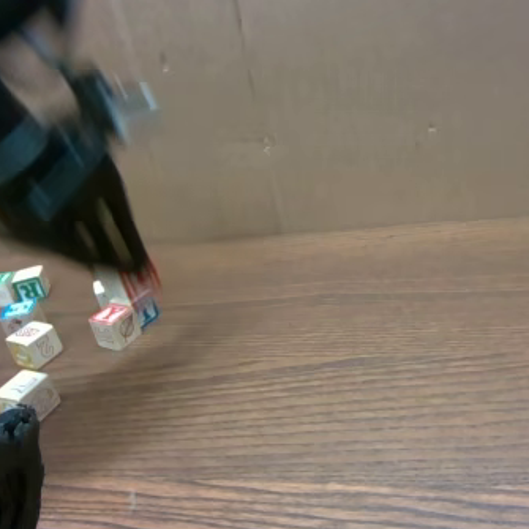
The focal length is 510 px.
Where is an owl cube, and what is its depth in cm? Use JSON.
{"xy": [35, 345], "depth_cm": 45.6}
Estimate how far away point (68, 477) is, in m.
0.339
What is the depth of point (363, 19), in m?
0.530
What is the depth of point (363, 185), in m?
0.611
